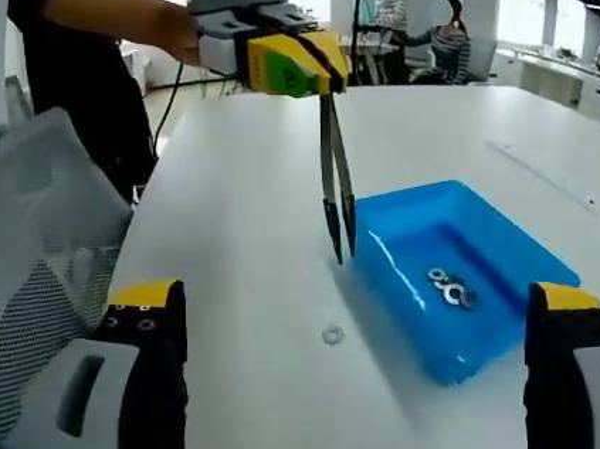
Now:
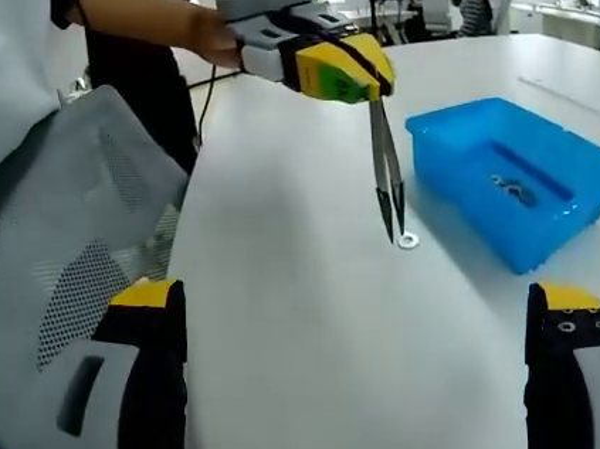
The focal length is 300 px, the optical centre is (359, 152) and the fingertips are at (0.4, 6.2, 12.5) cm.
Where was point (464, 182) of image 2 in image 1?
[401, 277]
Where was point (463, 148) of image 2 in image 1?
[410, 229]
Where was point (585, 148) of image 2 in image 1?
[540, 253]
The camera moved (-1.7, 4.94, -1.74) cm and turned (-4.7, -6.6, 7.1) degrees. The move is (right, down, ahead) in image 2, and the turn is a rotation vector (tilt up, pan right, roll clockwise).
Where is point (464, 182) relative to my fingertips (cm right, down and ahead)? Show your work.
In image 1: (401, 277)
Lens distortion: too large to triangulate
Estimated depth ≈ 20.8 cm
Right of the camera ≈ 7.6 cm
Down from the camera ≈ 2.1 cm
Offset = (right, down, depth) − fingertips = (7.6, 2.1, 20.8) − (0.4, 6.2, 12.5) = (7.2, -4.1, 8.3) cm
Between the fingers? no
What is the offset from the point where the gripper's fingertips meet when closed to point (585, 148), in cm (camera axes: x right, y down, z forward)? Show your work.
In image 1: (540, 253)
Lens distortion: too large to triangulate
Estimated depth ≈ 20.1 cm
Right of the camera ≈ 19.0 cm
Down from the camera ≈ -0.4 cm
Offset = (right, down, depth) − fingertips = (19.0, -0.4, 20.1) − (0.4, 6.2, 12.5) = (18.6, -6.6, 7.6) cm
Between the fingers? no
